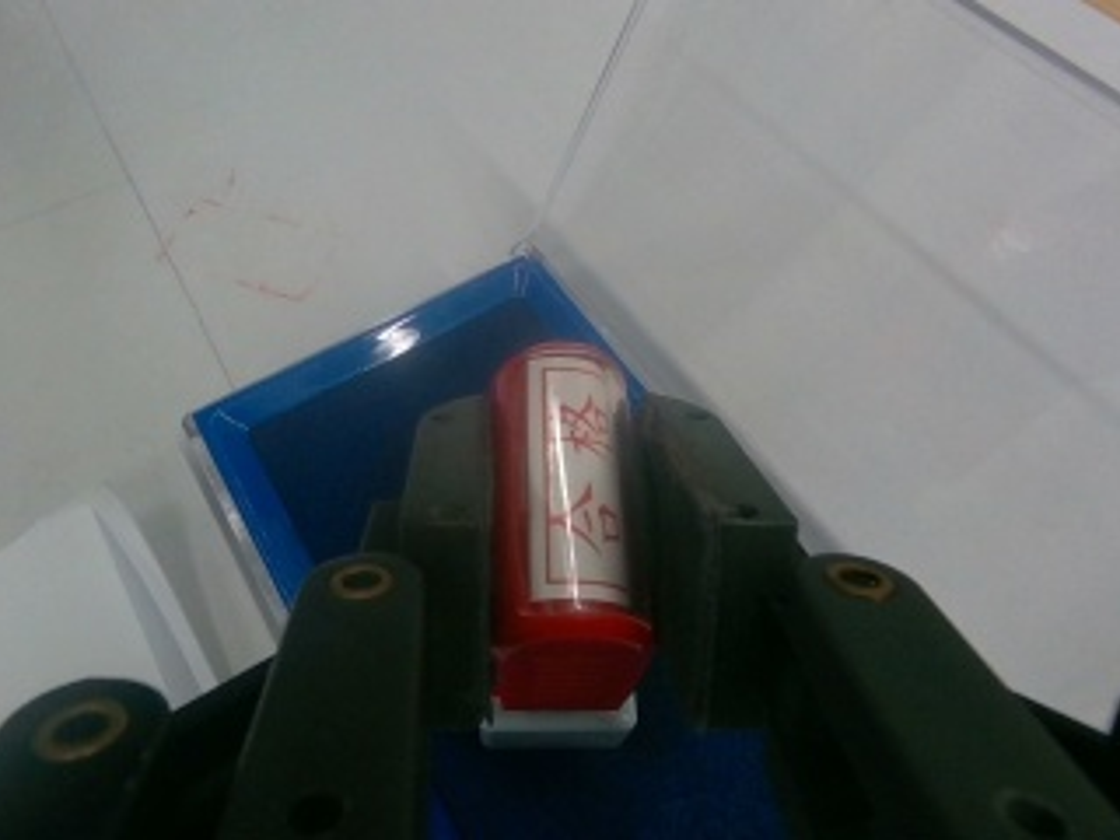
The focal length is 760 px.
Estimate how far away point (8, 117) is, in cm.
22.3
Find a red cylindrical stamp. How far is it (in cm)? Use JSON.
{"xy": [572, 631], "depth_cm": 8.2}
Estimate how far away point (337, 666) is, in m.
0.06
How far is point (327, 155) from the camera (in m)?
0.21
